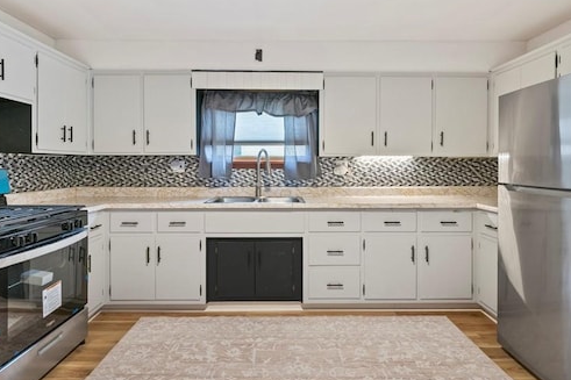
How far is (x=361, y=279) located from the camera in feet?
11.3

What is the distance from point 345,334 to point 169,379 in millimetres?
1275

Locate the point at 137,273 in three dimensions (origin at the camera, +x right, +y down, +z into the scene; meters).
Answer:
(-1.25, 0.71, 3.37)

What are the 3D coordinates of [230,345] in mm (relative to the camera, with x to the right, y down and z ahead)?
(-374, 1057, 2744)

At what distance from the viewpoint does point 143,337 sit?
286 centimetres

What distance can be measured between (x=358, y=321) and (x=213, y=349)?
1175 mm

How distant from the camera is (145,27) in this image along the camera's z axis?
3.31 meters

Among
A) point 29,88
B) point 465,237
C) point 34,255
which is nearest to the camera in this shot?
point 34,255

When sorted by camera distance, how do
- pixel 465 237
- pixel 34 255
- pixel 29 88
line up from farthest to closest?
pixel 465 237, pixel 29 88, pixel 34 255

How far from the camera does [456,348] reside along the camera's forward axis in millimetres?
2732

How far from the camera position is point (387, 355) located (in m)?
2.62

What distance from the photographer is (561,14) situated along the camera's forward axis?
9.88 feet

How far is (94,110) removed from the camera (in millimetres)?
3618

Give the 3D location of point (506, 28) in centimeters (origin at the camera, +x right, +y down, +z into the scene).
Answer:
(189, -139, 334)

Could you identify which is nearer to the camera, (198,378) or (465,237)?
(198,378)

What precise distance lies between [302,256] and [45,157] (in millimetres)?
2453

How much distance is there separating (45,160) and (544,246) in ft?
12.6

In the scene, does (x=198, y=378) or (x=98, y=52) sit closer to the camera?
(x=198, y=378)

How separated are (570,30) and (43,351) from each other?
4.34 m

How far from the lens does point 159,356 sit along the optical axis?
259 centimetres

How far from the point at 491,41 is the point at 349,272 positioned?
8.36 feet

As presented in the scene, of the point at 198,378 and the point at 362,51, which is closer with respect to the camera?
the point at 198,378

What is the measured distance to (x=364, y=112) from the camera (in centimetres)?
367
